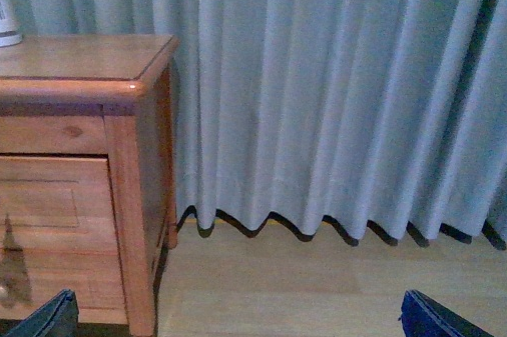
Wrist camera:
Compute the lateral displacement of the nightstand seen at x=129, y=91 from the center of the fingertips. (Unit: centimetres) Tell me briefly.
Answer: Best guess: 9.3 centimeters left.
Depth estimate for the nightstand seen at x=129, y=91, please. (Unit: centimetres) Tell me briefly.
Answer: Maybe 44.4 centimeters.
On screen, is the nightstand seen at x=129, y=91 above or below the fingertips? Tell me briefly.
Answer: The nightstand seen at x=129, y=91 appears above the fingertips in the picture.
